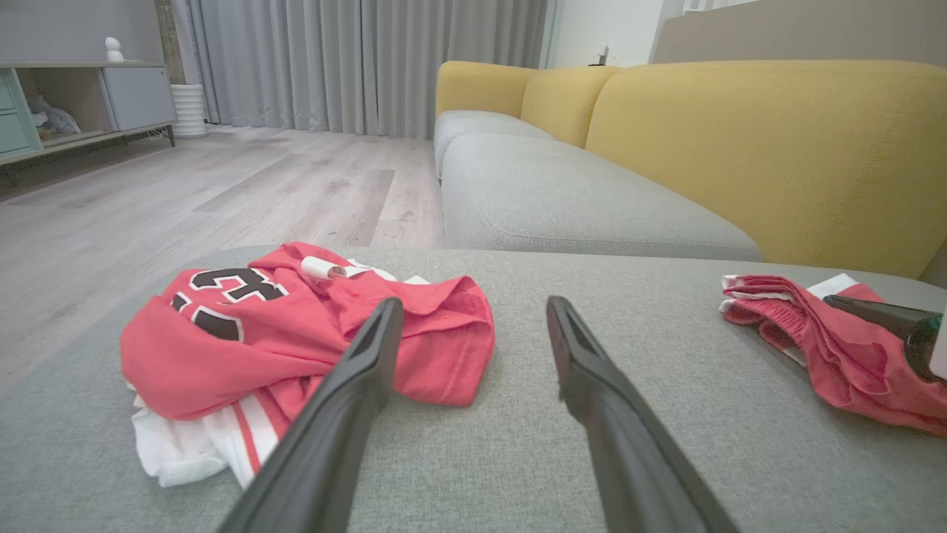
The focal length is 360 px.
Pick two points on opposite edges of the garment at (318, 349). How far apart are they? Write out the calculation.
Actual span ≈ 19.8 cm
Edge pixels: (137, 398), (488, 305)
Apparent span = √((488 − 137)² + (398 − 305)²) = 363 px
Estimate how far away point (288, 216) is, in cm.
143.2
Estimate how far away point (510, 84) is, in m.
2.527
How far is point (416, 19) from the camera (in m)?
3.009
